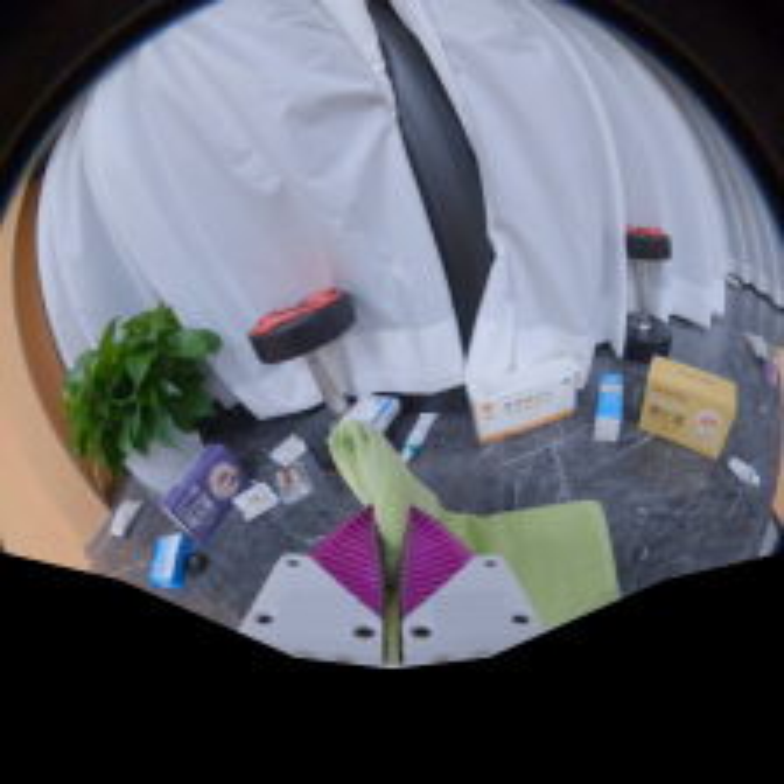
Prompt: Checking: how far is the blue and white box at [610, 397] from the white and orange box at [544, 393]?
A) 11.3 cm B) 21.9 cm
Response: A)

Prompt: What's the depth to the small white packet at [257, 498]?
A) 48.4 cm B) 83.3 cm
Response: A)

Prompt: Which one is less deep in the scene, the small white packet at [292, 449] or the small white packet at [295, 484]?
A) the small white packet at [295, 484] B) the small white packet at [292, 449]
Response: A)

